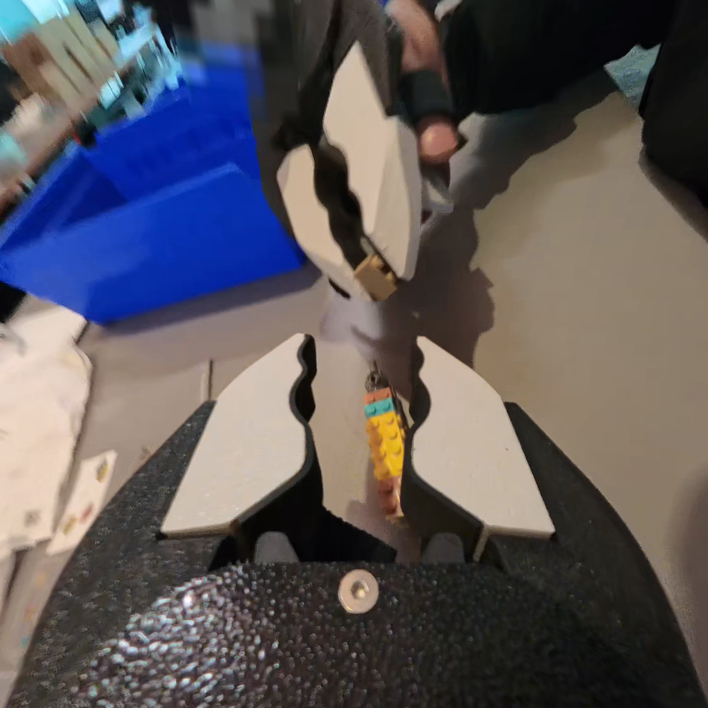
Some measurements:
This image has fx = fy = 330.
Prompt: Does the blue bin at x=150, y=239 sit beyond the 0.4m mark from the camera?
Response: Nope.

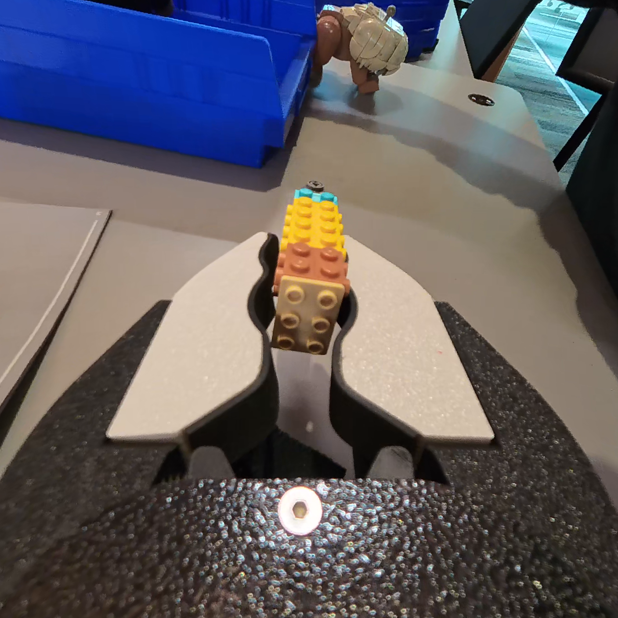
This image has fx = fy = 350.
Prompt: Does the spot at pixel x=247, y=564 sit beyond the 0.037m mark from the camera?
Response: Yep.

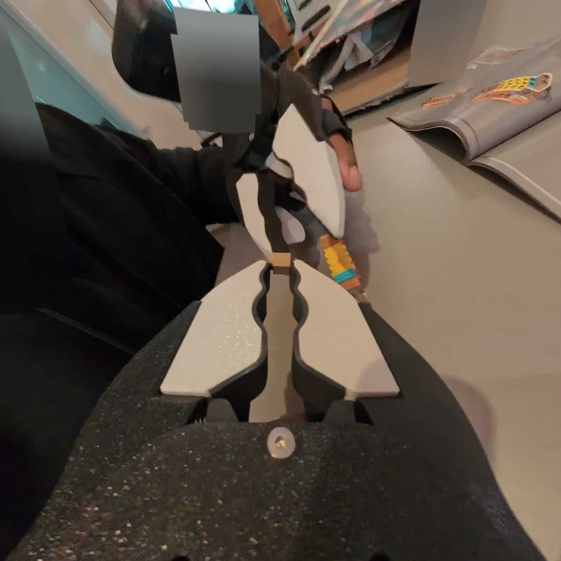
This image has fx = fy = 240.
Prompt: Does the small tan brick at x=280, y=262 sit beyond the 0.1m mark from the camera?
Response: Yep.

